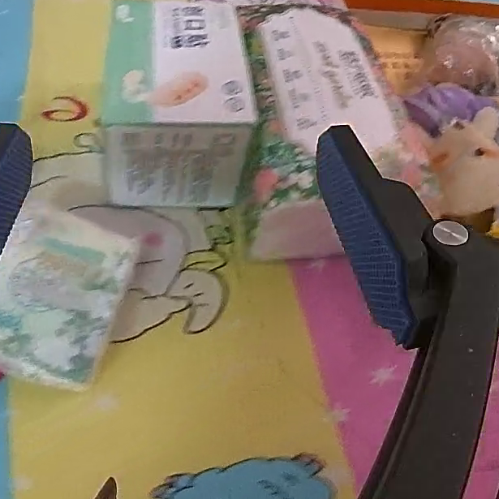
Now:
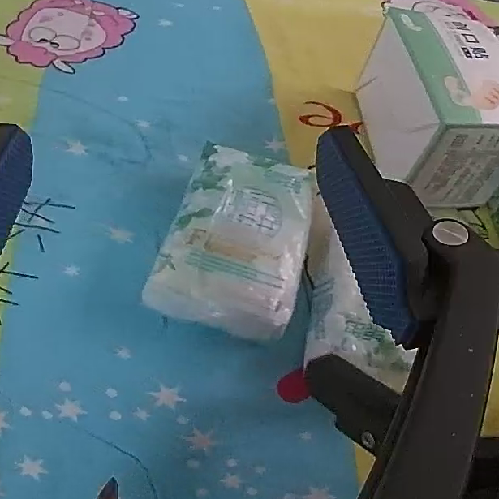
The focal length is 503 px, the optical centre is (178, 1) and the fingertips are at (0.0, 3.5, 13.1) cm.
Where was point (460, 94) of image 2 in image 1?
[138, 89]
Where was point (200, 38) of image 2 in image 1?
out of view
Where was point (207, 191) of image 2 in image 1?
out of view
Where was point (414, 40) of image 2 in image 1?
[116, 32]
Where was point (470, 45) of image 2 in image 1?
[188, 32]
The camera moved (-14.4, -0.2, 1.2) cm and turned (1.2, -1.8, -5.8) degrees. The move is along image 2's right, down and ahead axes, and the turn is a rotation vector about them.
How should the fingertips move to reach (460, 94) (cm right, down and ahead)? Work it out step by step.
Same point in image 1: (138, 89)
Lens distortion: too large to triangulate
Estimated depth ≈ 20.1 cm
Right of the camera ≈ 12.9 cm
Down from the camera ≈ 4.3 cm
Offset = (right, down, depth) − fingertips = (12.9, 4.3, 20.1) − (0.0, 3.5, 13.1) = (12.9, 0.8, 7.0) cm
If I closed now, would that point be between the fingertips? no
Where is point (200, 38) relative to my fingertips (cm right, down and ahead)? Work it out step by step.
Same point in image 1: out of view, so can't triangulate
Estimated depth ≈ 31.5 cm
Right of the camera = (x − centre x) × depth / focal length = (200 − 178) × 31.5 / 503 = 1.4 cm
Down from the camera = (y − centre y) × depth / focal length = (38 − 1) × 31.5 / 503 = 2.3 cm
Offset = (right, down, depth) − fingertips = (1.4, 2.3, 31.5) − (0.0, 3.5, 13.1) = (1.4, -1.2, 18.4) cm
If I closed now, would that point be between the fingertips? no
